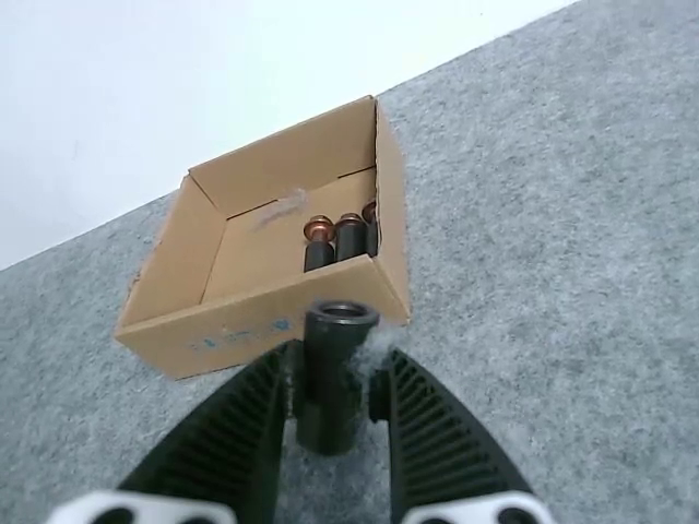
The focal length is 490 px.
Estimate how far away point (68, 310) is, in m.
0.411
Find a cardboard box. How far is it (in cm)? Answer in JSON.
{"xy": [224, 306], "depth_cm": 23.2}
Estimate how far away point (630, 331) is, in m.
0.188
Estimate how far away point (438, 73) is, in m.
0.401
